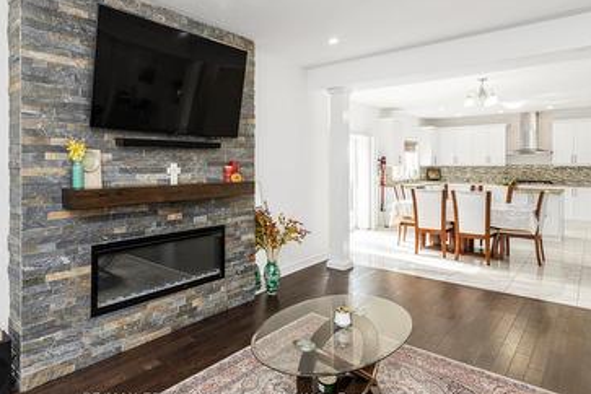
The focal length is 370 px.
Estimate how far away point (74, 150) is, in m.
2.46
